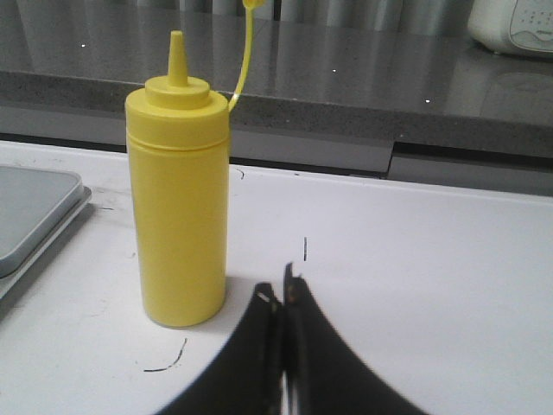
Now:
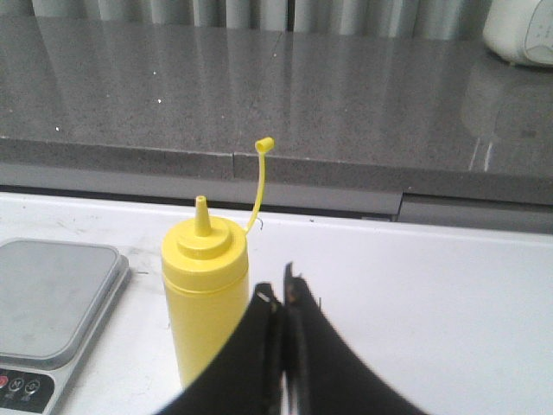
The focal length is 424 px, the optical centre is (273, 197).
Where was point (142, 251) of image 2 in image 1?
[108, 190]
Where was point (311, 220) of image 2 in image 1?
[296, 173]
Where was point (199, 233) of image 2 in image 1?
[173, 83]
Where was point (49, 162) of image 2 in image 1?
[11, 97]
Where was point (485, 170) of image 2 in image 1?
[479, 117]
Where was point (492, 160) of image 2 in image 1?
[487, 111]
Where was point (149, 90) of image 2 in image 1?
[128, 45]
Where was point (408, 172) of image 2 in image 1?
[400, 117]
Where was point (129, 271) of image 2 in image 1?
[91, 204]
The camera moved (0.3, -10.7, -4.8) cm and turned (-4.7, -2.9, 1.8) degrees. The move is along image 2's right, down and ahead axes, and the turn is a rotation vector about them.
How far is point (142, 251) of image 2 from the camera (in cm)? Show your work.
Same point in image 1: (108, 190)
Lens distortion: small
Without the rotation = (108, 190) rotated by (4.7, 2.9, -1.8) degrees = (131, 160)
Shift in y = 160 - 251 = -91 px
Pixels from centre = 160 - 197 = -37 px
Depth = (focal length * move down - pixels from centre * move ahead) / shift = (424 * (-10.7) - (-37) * (-4.8)) / (-91) = (-4536.8 - 177.6) / (-91) = -4714.4 / (-91) = 51.8 cm
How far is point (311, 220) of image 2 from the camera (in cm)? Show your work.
Same point in image 1: (296, 173)
Lens distortion: small
Without the rotation = (296, 173) rotated by (4.7, 2.9, -1.8) degrees = (317, 137)
Shift in y = 137 - 220 = -83 px
Pixels from centre = 137 - 197 = -60 px
Depth = (focal length * move down - pixels from centre * move ahead) / shift = (424 * (-10.7) - (-60) * (-4.8)) / (-83) = (-4536.8 - 288) / (-83) = -4824.8 / (-83) = 58.1 cm
